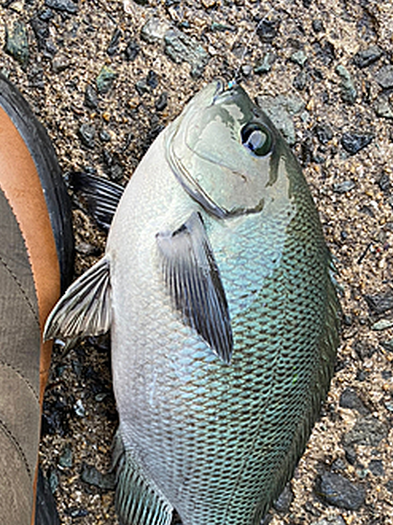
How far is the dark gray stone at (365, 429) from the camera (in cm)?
40.0
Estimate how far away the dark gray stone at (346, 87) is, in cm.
38.0
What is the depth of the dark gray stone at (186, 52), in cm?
37.2
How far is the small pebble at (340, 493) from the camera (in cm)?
40.3
